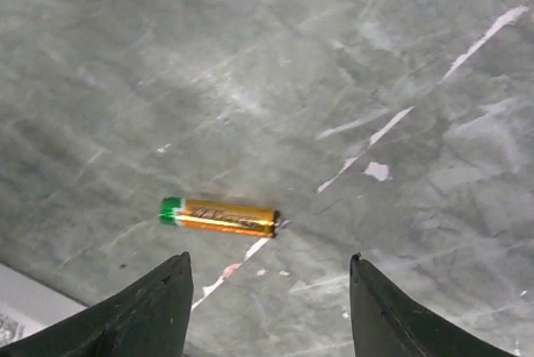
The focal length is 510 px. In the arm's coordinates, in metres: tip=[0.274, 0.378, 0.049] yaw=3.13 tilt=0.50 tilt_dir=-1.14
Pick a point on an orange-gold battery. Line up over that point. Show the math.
Orange-gold battery: pixel (187, 213)
Spot straight below the gripper: (295, 218)
Offset right in the picture ≈ -0.037 m
Offset up in the picture ≈ 0.003 m
Picture right, in the arm's axes = (cos(yaw), sin(yaw)) = (cos(3.13), sin(3.13)) = (-1.000, 0.012)
Picture up, in the arm's axes = (-sin(yaw), cos(yaw)) = (-0.012, -1.000)
Move = offset right × picture right + offset up × picture up = -0.037 × (-1.000, 0.012) + 0.003 × (-0.012, -1.000) = (0.037, -0.003) m
New position = tip + move = (0.274, 0.378) + (0.037, -0.003) = (0.311, 0.375) m
Distance to move = √(0.037² + (-0.003)²) = 0.037 m
Lined up before moving (within 0.02 m)? 0.037 ≥ 0.02, so no
